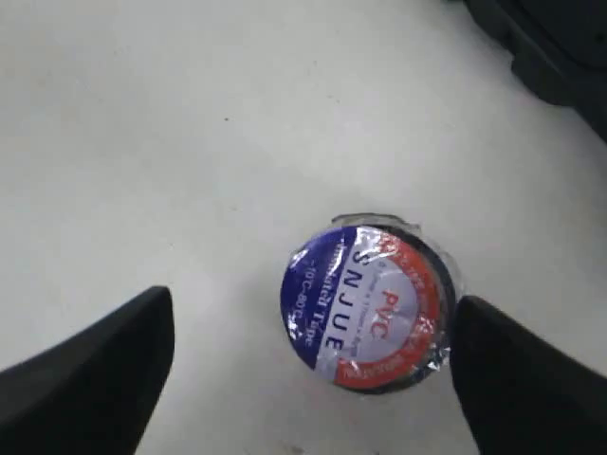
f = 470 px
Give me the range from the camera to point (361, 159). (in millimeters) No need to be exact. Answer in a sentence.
The camera sees point (361, 159) at a depth of 168 millimetres.
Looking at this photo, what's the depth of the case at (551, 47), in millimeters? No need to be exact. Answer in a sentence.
The z-distance from the camera to the case at (551, 47) is 138 millimetres.
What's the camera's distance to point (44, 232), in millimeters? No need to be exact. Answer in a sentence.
From where the picture was taken, point (44, 232) is about 178 millimetres away.
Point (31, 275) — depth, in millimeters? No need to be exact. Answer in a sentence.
Point (31, 275) appears at a camera distance of 177 millimetres.
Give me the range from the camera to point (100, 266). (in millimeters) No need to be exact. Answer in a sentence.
The z-distance from the camera to point (100, 266) is 174 millimetres.
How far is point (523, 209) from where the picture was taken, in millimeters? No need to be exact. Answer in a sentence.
Point (523, 209) is at a depth of 160 millimetres.
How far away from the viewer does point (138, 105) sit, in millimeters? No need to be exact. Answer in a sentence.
Along the camera's viewing axis, point (138, 105) is 180 millimetres out.
